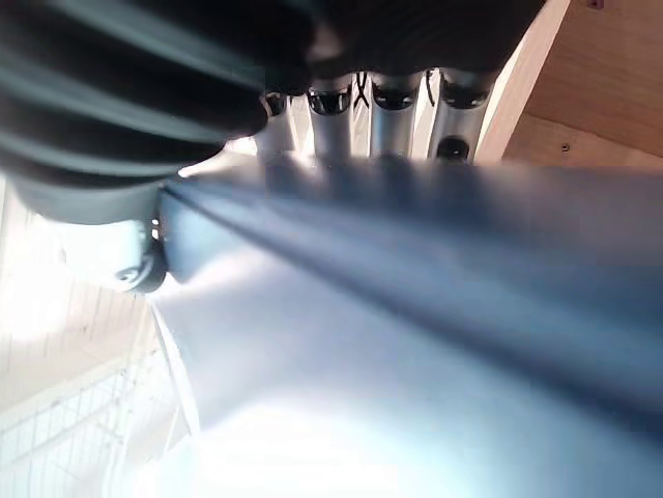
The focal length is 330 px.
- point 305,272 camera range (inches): 3.3
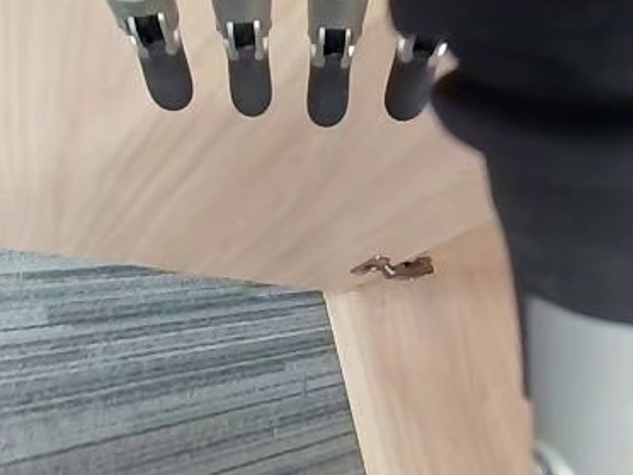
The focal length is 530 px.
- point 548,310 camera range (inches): 3.0
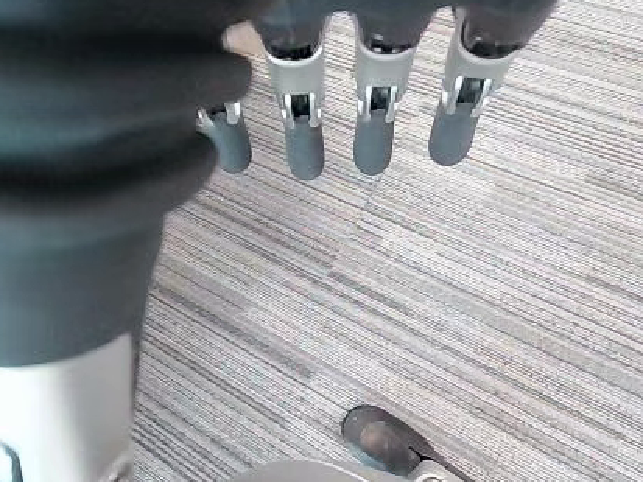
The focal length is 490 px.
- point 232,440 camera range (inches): 21.6
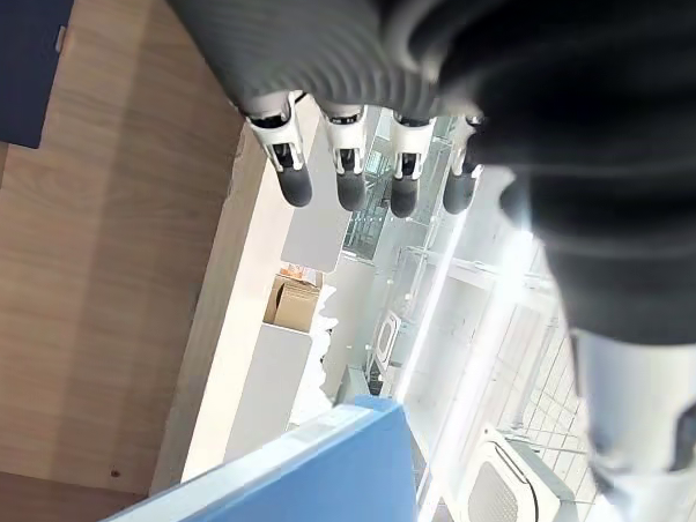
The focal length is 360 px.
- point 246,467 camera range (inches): 4.2
